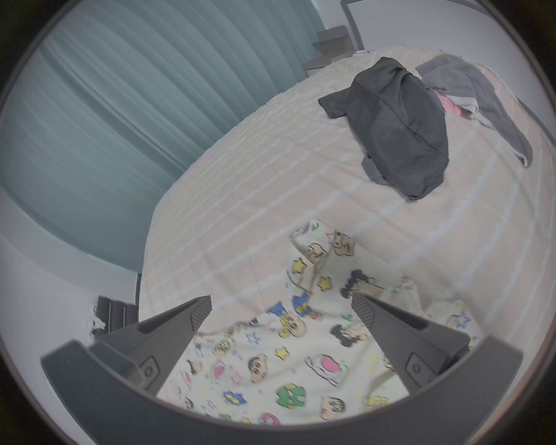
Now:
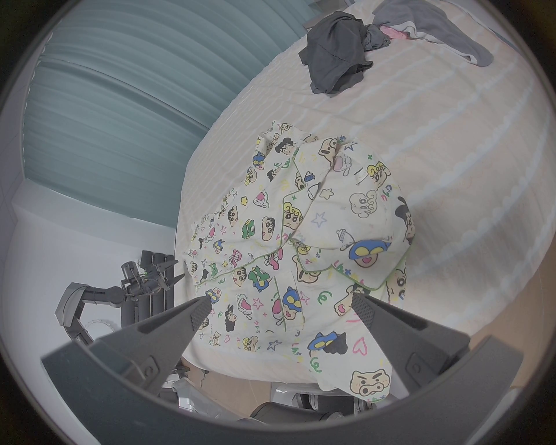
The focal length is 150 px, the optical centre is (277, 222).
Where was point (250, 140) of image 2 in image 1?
[257, 226]
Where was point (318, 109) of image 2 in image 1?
[392, 222]
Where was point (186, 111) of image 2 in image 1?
[161, 143]
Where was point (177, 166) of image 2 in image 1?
[144, 205]
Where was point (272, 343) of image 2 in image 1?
out of view
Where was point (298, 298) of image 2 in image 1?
out of view
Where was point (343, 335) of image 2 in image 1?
out of view
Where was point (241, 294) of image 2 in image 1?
out of view
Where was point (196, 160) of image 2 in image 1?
[166, 209]
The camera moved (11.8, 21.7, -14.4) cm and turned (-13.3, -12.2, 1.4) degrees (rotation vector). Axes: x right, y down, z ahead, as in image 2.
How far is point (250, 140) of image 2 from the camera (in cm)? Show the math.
Same point in image 1: (257, 226)
Lens distortion: too large to triangulate
Estimated depth ≈ 46.8 cm
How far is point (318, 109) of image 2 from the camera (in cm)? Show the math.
Same point in image 1: (392, 222)
Lens distortion: too large to triangulate
Estimated depth ≈ 29.3 cm
